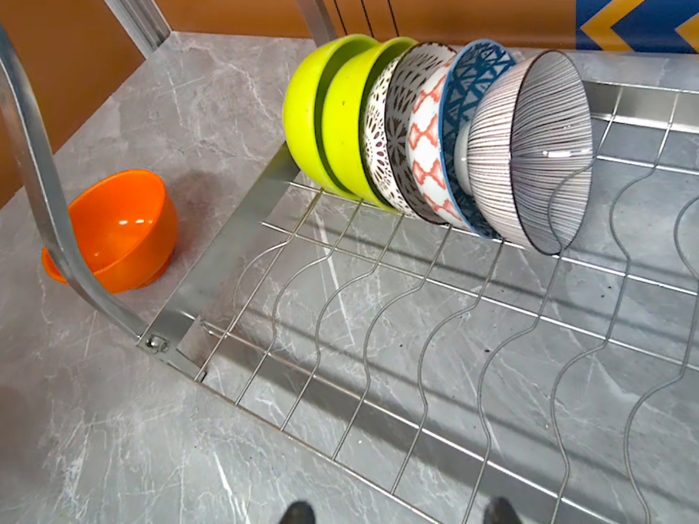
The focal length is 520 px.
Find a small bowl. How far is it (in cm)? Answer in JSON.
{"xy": [529, 139], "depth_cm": 35.9}
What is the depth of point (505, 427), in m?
0.309
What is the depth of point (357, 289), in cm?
39.6
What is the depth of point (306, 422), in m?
0.345
